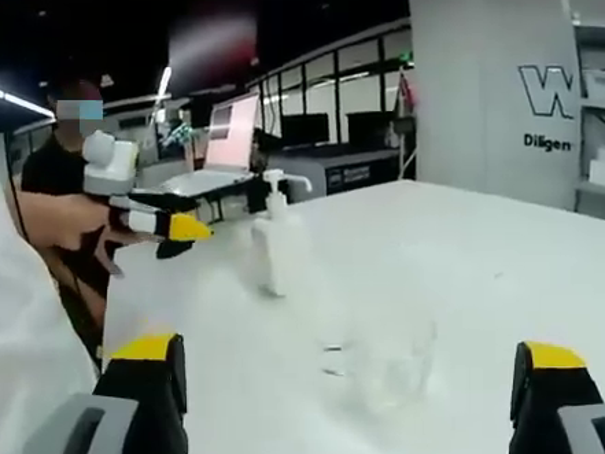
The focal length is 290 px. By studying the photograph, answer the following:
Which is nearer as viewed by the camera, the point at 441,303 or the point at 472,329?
the point at 472,329

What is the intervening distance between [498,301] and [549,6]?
2813mm

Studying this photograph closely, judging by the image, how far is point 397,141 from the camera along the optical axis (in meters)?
2.768

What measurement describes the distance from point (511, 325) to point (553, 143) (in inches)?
96.64

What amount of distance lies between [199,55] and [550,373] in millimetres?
1006

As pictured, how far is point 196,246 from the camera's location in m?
0.688

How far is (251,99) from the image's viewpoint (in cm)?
82.5

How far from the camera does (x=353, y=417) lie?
9.06 inches

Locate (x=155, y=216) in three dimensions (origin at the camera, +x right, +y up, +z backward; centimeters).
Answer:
(-16.4, 1.0, -29.5)

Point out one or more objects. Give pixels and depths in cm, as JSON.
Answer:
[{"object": "cup", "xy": [388, 361], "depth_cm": 29.5}]

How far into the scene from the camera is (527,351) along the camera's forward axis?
75 millimetres

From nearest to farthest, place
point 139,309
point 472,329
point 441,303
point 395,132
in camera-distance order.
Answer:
point 472,329, point 441,303, point 139,309, point 395,132

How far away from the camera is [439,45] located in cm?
222.7

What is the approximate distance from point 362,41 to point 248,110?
370.8cm

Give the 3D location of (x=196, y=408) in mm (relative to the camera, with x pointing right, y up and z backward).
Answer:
(-116, -189, -248)

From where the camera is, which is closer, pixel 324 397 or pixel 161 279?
pixel 324 397

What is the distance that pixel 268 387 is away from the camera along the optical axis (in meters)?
0.278

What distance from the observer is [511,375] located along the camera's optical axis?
0.227 m
